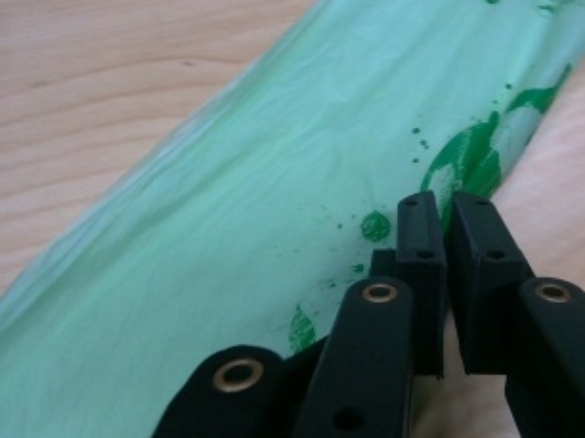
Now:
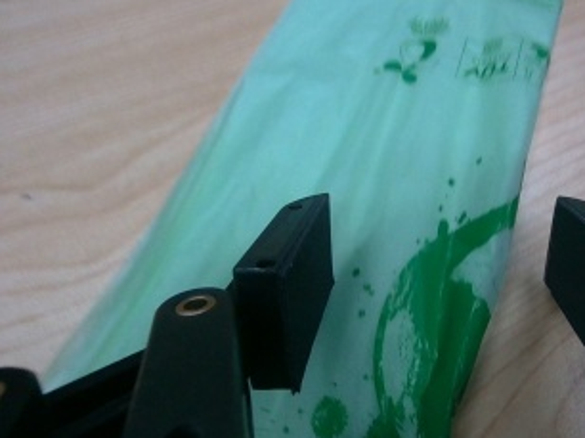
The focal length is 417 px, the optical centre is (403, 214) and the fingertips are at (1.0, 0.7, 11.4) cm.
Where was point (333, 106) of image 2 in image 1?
[420, 7]
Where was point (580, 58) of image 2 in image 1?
out of view
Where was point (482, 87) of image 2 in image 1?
[552, 16]
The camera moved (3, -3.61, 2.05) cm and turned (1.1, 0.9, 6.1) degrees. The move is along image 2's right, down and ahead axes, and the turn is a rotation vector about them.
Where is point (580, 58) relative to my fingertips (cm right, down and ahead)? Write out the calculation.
Match in image 1: out of view, so can't triangulate
Depth ≈ 14.8 cm
Right of the camera = (x - centre x) · depth / focal length = (580 - 403) · 14.8 / 417 = 6.3 cm
Down from the camera = (y - centre y) · depth / focal length = (58 - 214) · 14.8 / 417 = -5.5 cm
Offset = (right, down, depth) - fingertips = (6.3, -5.5, 14.8) - (1.0, 0.7, 11.4) = (5.3, -6.2, 3.4) cm
Would the fingertips close on that exact spot? no
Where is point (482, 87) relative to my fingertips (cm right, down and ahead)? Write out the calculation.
Match in image 1: (552, 16)
Lens distortion: small
With the camera's turn undone = (552, 16) rotated by (-1.1, -0.9, -6.1) degrees = (522, 13)
Parallax in y = 13 - 87 = -74 px
Pixels from centre = 13 - 214 = -201 px
Depth = (focal length · move down - pixels from centre · move ahead) / parallax = (417 · (-3.61) - (-201) · 2.05) / (-74) = (-1505.37 - (-412.05)) / (-74) = -1093.32 / (-74) = 14.8 cm
Right of the camera = (x - centre x) · depth / focal length = (482 - 403) · 14.8 / 417 = 2.8 cm
Down from the camera = (y - centre y) · depth / focal length = (87 - 214) · 14.8 / 417 = -4.5 cm
Offset = (right, down, depth) - fingertips = (2.8, -4.5, 14.8) - (1.0, 0.7, 11.4) = (1.8, -5.2, 3.4) cm
Would the fingertips close on that exact spot? no
